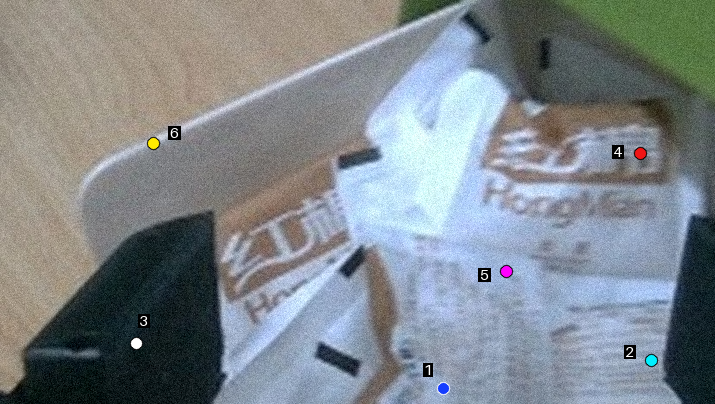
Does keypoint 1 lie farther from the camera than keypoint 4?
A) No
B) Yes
A
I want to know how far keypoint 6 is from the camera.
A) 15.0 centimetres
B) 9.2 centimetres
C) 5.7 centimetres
A
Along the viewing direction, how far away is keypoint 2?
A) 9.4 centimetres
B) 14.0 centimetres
B
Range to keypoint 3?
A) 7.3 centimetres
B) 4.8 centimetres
A
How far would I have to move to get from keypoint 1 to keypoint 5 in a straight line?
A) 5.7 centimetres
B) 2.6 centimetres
B
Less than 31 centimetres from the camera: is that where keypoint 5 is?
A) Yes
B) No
A
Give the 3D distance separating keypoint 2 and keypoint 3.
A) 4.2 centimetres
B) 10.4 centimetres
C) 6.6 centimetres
B
